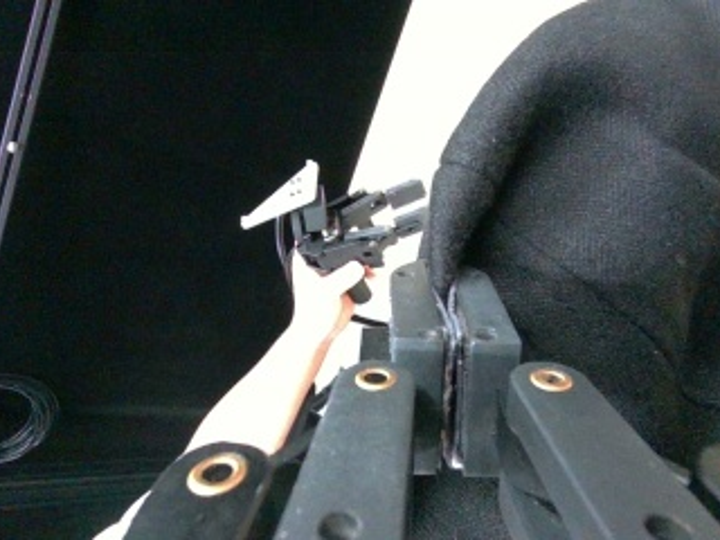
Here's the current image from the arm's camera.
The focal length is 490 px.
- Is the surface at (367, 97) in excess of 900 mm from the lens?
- Yes
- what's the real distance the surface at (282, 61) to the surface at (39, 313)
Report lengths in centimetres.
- 85.9 cm
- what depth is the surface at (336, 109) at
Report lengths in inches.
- 53.2 in
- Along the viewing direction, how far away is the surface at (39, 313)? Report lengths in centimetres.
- 123.6 cm
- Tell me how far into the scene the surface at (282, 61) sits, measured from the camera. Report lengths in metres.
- 1.244 m
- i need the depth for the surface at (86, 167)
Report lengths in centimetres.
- 115.2 cm
